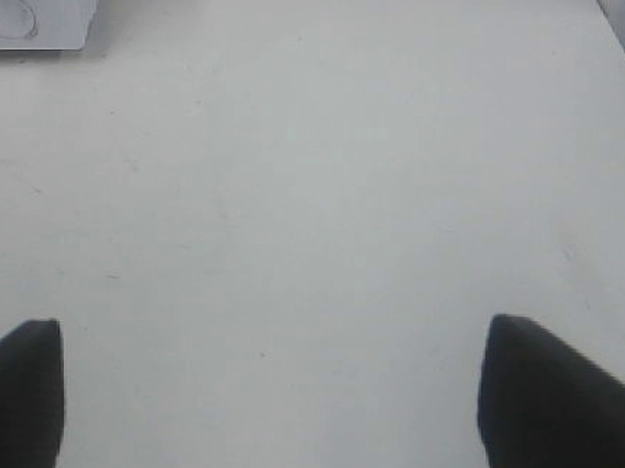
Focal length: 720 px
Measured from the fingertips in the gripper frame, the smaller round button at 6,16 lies 168mm to the left, 2mm up and 392mm forward.
